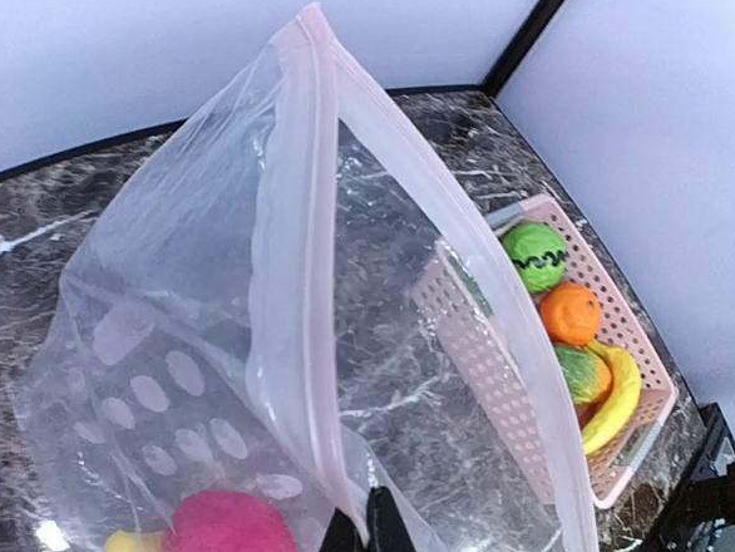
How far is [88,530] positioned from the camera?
0.767ft

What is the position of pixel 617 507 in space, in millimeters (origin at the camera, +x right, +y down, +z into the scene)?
(301, 275, 403)

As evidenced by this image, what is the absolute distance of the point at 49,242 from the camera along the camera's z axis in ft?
1.077

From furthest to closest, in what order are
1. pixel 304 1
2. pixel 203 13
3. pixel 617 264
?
pixel 617 264, pixel 304 1, pixel 203 13

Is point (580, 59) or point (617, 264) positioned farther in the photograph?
point (617, 264)

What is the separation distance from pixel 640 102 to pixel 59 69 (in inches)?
30.50

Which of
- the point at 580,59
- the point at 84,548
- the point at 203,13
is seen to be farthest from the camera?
the point at 580,59

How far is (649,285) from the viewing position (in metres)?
0.632

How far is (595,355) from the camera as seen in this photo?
0.423 meters

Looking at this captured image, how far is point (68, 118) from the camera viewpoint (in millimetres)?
362

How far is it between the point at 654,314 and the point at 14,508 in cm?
88.5

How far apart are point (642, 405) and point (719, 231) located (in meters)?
0.323

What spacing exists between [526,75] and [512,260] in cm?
45.8

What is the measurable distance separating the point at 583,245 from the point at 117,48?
54.8cm

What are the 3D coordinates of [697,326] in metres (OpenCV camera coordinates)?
(0.553, 0.084, 0.570)

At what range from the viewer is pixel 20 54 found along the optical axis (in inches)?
10.55

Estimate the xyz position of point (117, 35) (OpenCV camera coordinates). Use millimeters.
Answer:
(-241, -233, 322)

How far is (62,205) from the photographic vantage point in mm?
348

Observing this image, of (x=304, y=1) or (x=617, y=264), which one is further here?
(x=617, y=264)

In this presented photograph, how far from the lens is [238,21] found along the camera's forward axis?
1.286 feet

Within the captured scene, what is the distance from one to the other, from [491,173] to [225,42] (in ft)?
1.298

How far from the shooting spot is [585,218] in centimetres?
64.7

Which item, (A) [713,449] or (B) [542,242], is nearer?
(B) [542,242]
